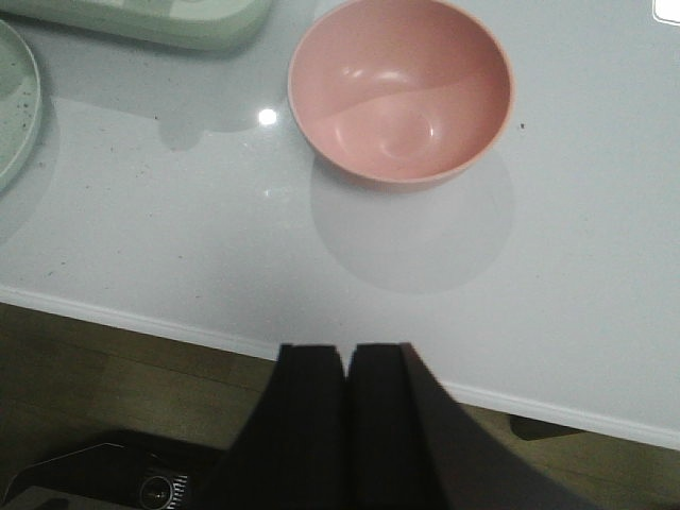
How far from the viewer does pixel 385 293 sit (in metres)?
0.330

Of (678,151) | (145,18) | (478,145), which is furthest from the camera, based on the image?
(678,151)

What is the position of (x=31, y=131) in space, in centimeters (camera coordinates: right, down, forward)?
(-19.6, -7.1, 33.9)

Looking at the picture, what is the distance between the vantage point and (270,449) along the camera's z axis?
2.99 inches

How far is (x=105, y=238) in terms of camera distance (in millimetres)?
340

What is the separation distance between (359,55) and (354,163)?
7.5 cm

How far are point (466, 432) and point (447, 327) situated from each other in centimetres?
25.1

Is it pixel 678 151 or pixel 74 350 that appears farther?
pixel 74 350

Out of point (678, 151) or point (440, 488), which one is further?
point (678, 151)

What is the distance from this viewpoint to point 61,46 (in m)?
0.387

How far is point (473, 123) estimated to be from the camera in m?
0.325

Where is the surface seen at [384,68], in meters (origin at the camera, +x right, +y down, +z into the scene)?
(0.033, -0.121, 0.364)

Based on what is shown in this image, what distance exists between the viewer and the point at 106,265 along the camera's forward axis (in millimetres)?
334

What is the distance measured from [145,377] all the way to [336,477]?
1095mm

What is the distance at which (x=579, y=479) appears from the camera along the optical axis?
3.255ft

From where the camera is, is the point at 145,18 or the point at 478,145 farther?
the point at 145,18

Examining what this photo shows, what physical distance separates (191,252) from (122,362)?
0.848 metres

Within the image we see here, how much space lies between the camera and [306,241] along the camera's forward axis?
34.2 centimetres

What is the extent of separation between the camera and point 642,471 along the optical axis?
996mm

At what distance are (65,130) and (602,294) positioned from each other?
0.372 metres

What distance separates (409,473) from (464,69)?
30.8 cm

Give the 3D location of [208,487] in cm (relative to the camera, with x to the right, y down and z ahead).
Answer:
(-1.7, 3.2, 7.0)

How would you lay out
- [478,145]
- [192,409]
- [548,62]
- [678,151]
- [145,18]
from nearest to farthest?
[478,145], [145,18], [678,151], [548,62], [192,409]
